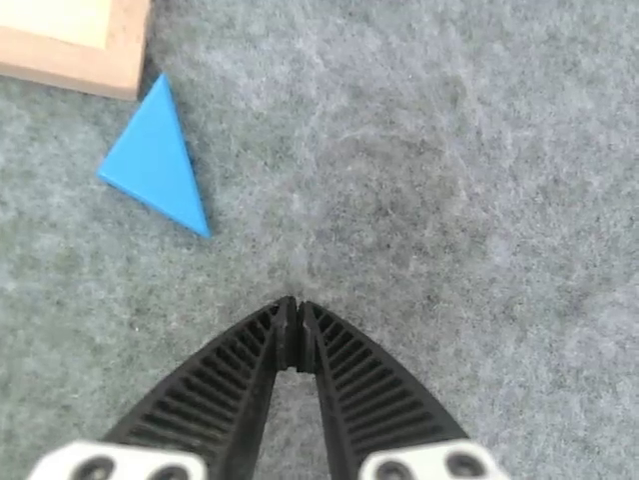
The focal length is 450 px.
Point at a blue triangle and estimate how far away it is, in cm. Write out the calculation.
Position in the image: (147, 164)
Opposite edges: (101, 178), (187, 154)
Apparent span = sqrt((187 - 101)^2 + (178 - 154)^2) = 89 px
Real span ≈ 2.4 cm
Distance = focal length * real span / apparent span = 450 * 2.4 / 89 = 12.1 cm
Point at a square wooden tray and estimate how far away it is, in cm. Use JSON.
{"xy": [83, 45], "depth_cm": 12.8}
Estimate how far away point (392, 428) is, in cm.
8.4
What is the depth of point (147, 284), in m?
0.13
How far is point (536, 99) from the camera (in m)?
0.19
